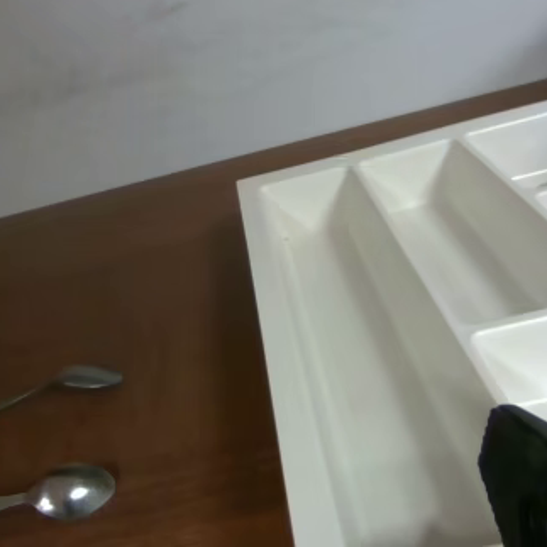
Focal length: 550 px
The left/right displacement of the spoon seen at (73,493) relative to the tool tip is 8 cm to the left.
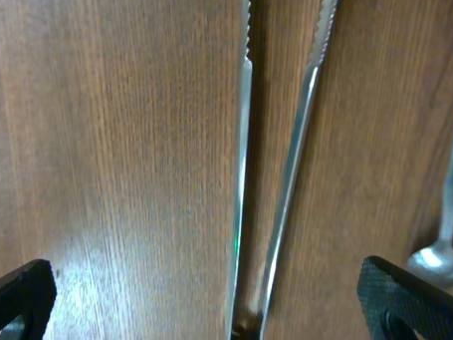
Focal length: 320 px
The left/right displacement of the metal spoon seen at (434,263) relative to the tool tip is 13 cm to the right.
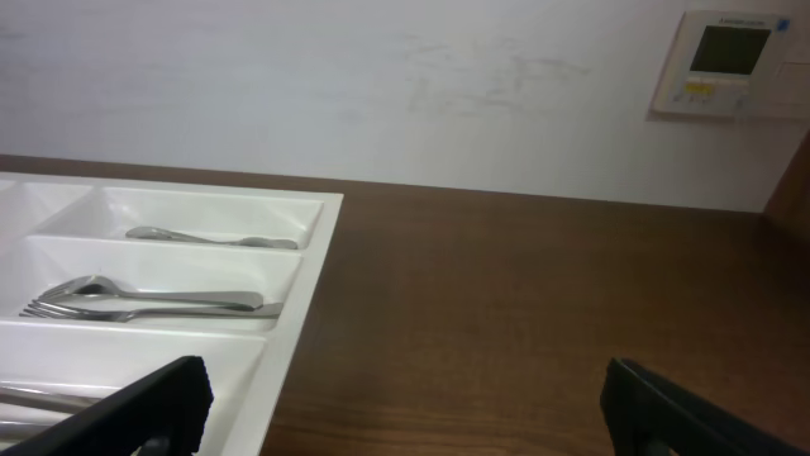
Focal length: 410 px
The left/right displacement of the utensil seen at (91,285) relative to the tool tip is 27 cm to the left.
